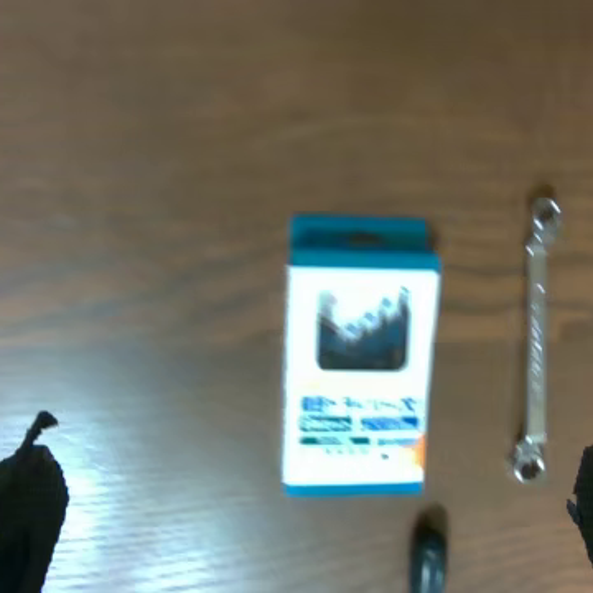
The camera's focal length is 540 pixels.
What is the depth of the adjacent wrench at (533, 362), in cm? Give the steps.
Physical size ≈ 16.8 cm
Endpoints: (526, 482), (544, 197)
Size in the image = sqrt((544 - 526)^2 + (482 - 197)^2) = 286 px
Depth = focal length * physical size / size in the image = 540 * 16.8 / 286 = 31.7 cm
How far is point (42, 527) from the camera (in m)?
0.090
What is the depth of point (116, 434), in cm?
28.9
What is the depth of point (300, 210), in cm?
28.4
